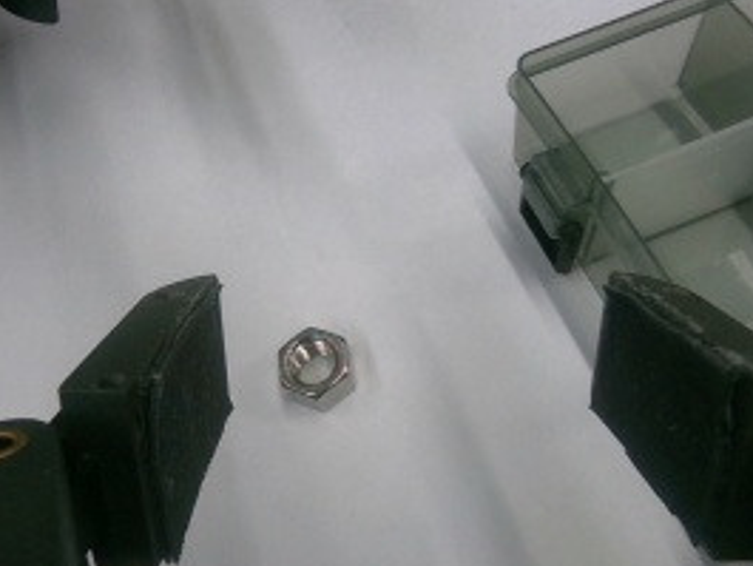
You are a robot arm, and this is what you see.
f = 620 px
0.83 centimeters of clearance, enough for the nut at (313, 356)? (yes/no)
no

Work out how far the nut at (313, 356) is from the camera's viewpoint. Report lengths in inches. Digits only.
7.4

